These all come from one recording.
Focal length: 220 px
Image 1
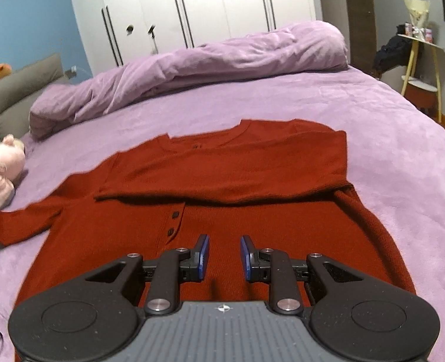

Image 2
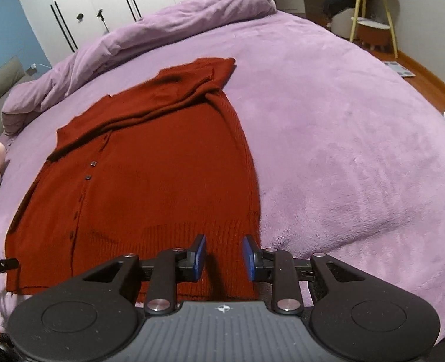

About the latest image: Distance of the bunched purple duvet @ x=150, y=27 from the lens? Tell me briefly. 27.5in.
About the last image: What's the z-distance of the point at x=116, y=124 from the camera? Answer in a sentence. It's about 14.0in away.
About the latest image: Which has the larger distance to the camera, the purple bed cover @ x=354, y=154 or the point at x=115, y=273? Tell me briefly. Farther: the purple bed cover @ x=354, y=154
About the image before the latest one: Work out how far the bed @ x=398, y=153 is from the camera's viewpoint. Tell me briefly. Roughly 10.8in.
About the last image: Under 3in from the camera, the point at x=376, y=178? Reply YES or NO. NO
